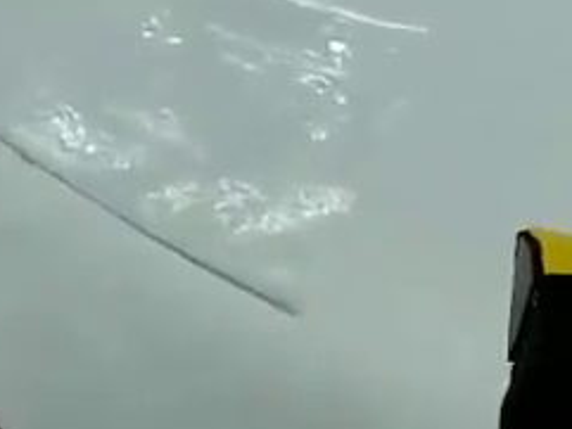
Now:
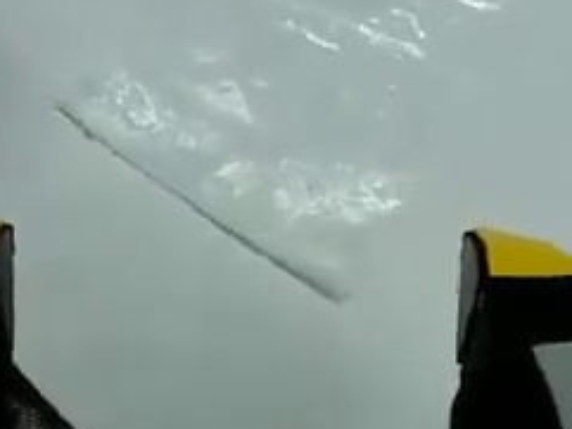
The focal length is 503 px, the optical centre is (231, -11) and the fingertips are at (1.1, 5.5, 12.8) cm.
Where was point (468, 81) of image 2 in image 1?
[405, 102]
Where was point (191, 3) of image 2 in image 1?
[124, 37]
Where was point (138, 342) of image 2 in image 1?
[83, 360]
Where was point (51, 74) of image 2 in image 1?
out of view
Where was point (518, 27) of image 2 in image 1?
[452, 51]
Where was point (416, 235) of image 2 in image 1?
[365, 247]
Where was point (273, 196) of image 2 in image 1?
[214, 213]
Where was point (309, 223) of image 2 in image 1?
[252, 238]
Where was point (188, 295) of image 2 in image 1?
[132, 311]
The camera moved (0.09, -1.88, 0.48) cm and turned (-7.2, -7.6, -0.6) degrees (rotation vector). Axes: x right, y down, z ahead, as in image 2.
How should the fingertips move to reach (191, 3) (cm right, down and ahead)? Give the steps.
Same point in image 1: (124, 37)
Lens distortion: small
With the camera's turn undone = (124, 37) rotated by (7.2, 7.6, 0.6) degrees = (192, -28)
Shift in y = -28 - 3 = -31 px
Pixels from centre = -28 - (-11) = -17 px
Depth = (focal length · move down - pixels from centre · move ahead) / shift = (503 · (-1.88) - (-17) · 0.48) / (-31) = (-945.64 - (-8.16)) / (-31) = -937.48 / (-31) = 30.2 cm
Right of the camera = (x - centre x) · depth / focal length = (191 - 231) · 30.2 / 503 = -2.4 cm
Down from the camera = (y - centre y) · depth / focal length = (3 - (-11)) · 30.2 / 503 = 0.8 cm
Offset = (right, down, depth) - fingertips = (-2.4, 0.8, 30.2) - (1.1, 5.5, 12.8) = (-3.5, -4.7, 17.4) cm
Is that point where the fingertips would close? no
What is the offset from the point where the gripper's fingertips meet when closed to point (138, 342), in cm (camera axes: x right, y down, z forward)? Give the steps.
Same point in image 1: (83, 360)
Lens distortion: too large to triangulate
Depth by eye ≈ 15.3 cm
Right of the camera ≈ -3.5 cm
Down from the camera ≈ 13.3 cm
Offset = (right, down, depth) - fingertips = (-3.5, 13.3, 15.3) - (1.1, 5.5, 12.8) = (-4.6, 7.8, 2.5) cm
Is that point where the fingertips would close? no
